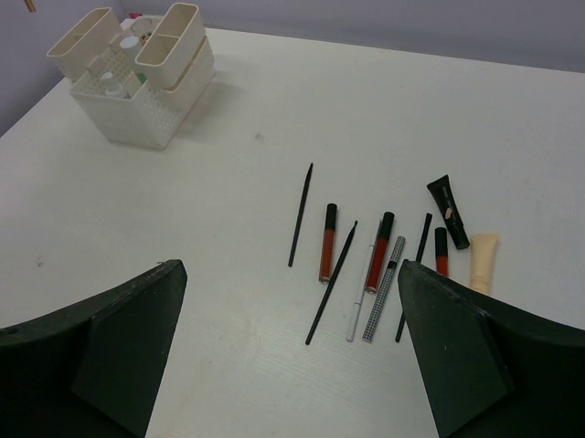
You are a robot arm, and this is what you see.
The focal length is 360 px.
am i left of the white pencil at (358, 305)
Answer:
Yes.
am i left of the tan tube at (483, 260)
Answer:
Yes.
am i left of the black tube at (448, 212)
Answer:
Yes.
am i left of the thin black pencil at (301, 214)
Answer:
Yes.
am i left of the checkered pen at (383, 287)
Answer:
Yes.
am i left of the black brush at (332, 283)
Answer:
Yes.
